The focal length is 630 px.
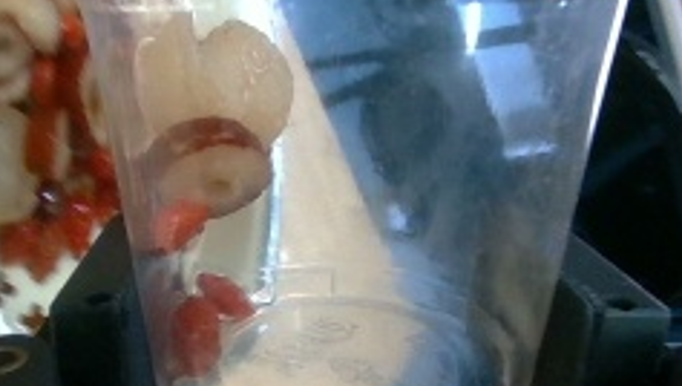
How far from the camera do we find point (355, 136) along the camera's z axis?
63 mm

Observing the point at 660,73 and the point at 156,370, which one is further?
the point at 660,73

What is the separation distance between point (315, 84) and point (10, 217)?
0.259ft

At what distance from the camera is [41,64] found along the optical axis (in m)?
0.113

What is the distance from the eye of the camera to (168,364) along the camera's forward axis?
0.075 metres

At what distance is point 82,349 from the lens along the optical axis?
0.222ft

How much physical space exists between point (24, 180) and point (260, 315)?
2.57 inches

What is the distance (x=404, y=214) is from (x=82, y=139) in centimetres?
8.1

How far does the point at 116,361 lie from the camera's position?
69mm

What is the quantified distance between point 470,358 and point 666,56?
1277 mm

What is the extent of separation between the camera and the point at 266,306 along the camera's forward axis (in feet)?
0.233

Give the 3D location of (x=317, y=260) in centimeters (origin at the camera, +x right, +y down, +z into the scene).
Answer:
(-0.3, 0.8, 6.9)

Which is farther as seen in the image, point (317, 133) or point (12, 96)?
point (12, 96)

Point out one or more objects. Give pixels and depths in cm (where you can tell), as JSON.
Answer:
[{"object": "pale round fruit", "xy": [231, 79], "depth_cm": 6.2}, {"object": "red-rimmed slice", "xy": [211, 171], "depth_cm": 6.6}, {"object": "clear plastic cup", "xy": [346, 165]}]

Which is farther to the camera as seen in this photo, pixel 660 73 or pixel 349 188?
pixel 660 73

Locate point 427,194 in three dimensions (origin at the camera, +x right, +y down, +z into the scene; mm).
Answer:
(9, 0, 67)

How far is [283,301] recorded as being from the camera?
2.79 inches

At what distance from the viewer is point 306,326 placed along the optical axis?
0.072m
